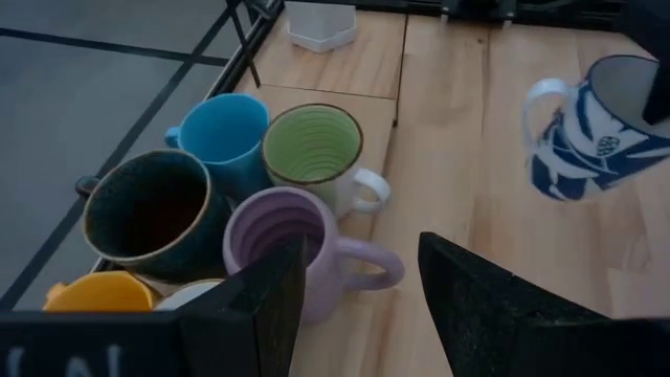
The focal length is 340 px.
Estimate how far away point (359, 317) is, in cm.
35.4
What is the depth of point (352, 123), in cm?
29.9
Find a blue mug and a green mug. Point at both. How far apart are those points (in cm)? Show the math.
Blue mug: at (599, 145), depth ~ 25.4 cm
Green mug: at (312, 139), depth ~ 32.2 cm
Offset in the image plane ~ 22.2 cm
Depth offset = 32.2 - 25.4 = 6.8 cm
Distance = sqrt(offset in the image plane**2 + depth offset**2) = sqrt(22.2**2 + 6.8**2) = 23.2 cm
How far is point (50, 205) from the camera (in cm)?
155.9
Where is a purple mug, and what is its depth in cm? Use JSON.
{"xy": [283, 213], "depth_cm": 28.0}
